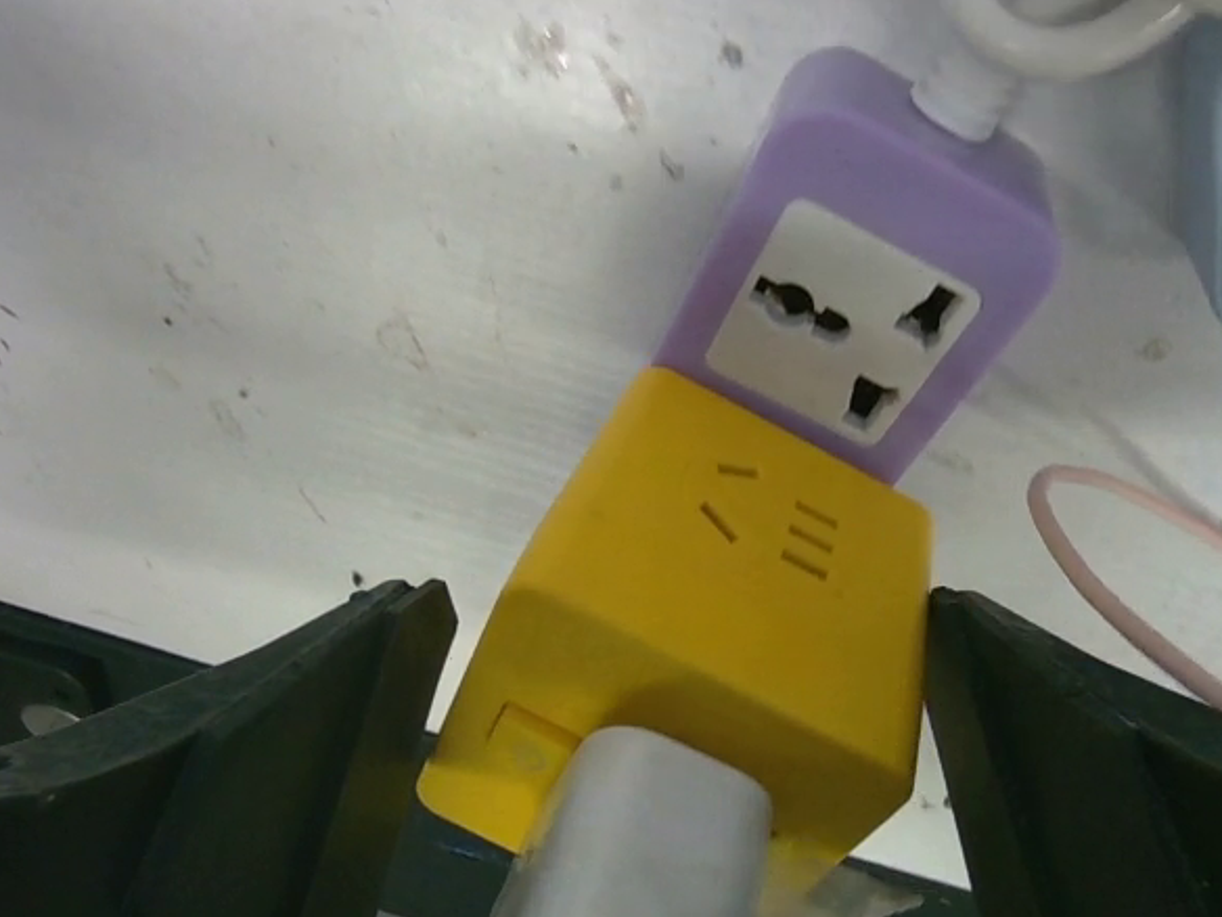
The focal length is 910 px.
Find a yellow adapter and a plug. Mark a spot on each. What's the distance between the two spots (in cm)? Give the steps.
Yellow adapter: pixel (710, 610), depth: about 12.0 cm
Plug: pixel (869, 285), depth: about 13.6 cm
Difference across the image: about 5.2 cm
Depth difference = 13.6 - 12.0 = 1.6 cm
Distance = sqrt(difference across the image^2 + depth difference^2) = sqrt(5.2^2 + 1.6^2) = 5.4 cm
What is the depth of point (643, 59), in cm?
15.5
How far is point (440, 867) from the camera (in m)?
0.346
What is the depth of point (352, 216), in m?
0.184
